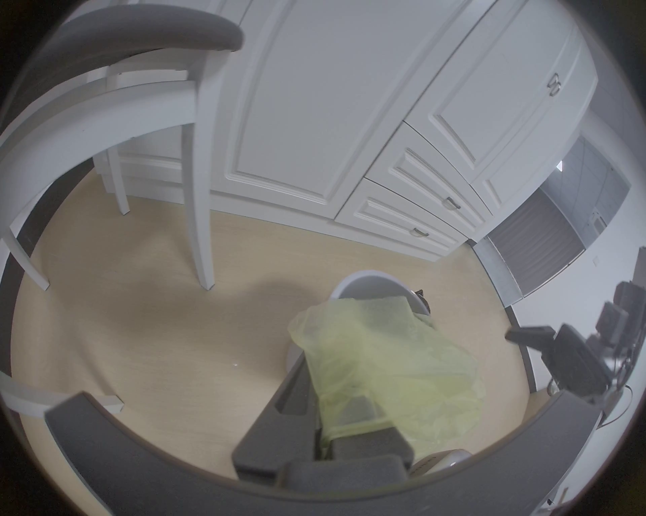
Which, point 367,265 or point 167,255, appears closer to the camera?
point 167,255

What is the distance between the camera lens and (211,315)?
327 mm

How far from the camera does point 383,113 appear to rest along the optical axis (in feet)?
1.031

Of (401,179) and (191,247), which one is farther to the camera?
(401,179)

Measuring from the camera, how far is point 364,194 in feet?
1.669

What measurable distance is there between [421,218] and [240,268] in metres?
0.663

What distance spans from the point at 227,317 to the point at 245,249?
199 millimetres

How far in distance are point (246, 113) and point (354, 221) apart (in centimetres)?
45.8

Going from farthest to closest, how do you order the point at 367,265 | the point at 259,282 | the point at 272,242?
the point at 367,265, the point at 272,242, the point at 259,282

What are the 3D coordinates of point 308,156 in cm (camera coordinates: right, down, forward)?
(-3.7, -25.3, 39.1)

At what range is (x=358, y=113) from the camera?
0.314 m

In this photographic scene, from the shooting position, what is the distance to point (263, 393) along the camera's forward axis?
0.284 metres

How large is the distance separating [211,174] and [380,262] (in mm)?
674

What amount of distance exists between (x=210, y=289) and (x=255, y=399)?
0.844 ft

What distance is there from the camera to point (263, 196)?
470mm

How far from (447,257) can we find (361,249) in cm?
94.3

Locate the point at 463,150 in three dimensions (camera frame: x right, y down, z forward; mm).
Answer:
(430, -333, 388)

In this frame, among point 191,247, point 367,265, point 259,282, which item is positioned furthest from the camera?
point 367,265

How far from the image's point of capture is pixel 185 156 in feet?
0.442

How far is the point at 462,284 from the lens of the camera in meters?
1.059

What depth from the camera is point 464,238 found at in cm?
79.1

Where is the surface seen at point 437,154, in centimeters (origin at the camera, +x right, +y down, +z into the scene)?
(33.0, -30.3, 40.0)
